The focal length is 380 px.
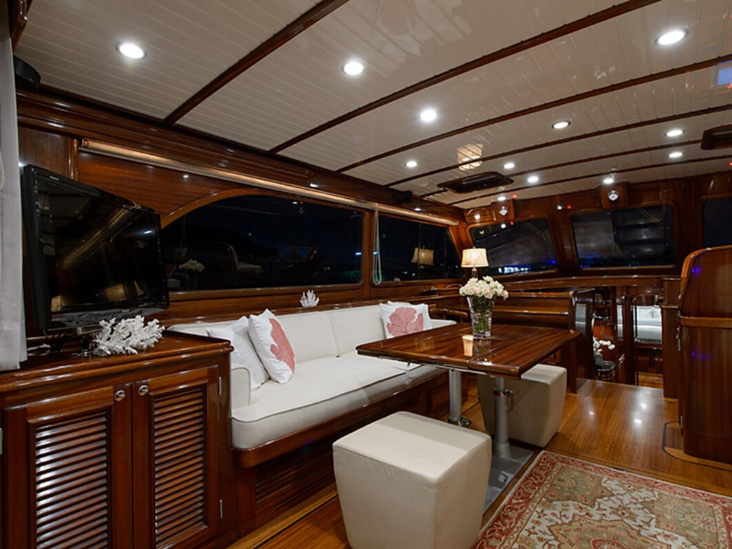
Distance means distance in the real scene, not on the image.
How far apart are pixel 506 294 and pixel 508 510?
1290 millimetres

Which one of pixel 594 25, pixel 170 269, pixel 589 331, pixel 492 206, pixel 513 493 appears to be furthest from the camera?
pixel 492 206

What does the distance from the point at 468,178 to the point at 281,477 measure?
145 inches

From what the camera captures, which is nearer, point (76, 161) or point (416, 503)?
point (416, 503)

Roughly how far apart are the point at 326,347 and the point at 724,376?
2.73 metres

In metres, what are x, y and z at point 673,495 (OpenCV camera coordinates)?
(1.70, 1.22, 2.05)

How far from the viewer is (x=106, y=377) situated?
1429mm

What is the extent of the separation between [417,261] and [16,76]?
15.5ft

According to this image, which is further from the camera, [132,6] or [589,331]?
[589,331]

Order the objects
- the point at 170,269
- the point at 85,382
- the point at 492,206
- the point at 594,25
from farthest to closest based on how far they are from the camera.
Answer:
the point at 492,206, the point at 170,269, the point at 594,25, the point at 85,382

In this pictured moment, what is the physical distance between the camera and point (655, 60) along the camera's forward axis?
6.42ft

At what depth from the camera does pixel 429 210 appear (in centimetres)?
561

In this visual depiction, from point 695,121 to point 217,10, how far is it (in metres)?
3.33

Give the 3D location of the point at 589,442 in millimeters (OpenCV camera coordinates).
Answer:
(1640, 1224, 2726)

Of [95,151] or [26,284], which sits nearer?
[26,284]

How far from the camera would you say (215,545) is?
1.73m

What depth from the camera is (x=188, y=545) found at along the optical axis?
1.62m

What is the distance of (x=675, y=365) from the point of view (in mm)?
3473

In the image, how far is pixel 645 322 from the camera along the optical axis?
629 centimetres

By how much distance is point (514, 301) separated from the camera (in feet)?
14.0

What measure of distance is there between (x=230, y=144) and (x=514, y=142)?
7.91 feet

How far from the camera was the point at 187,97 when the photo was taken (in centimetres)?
234

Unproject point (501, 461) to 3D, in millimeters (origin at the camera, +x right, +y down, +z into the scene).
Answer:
(894, 1225, 2452)
